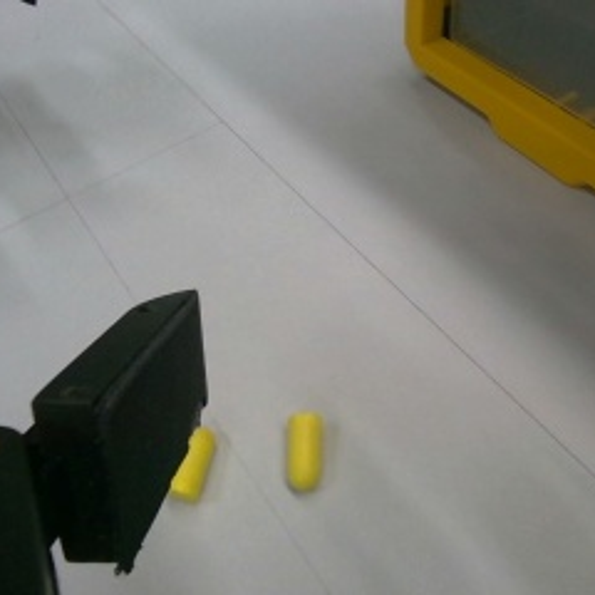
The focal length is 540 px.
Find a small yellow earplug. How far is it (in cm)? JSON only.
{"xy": [303, 425], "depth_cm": 18.6}
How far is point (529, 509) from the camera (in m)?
0.18
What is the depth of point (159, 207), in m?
0.27
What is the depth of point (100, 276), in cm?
24.4
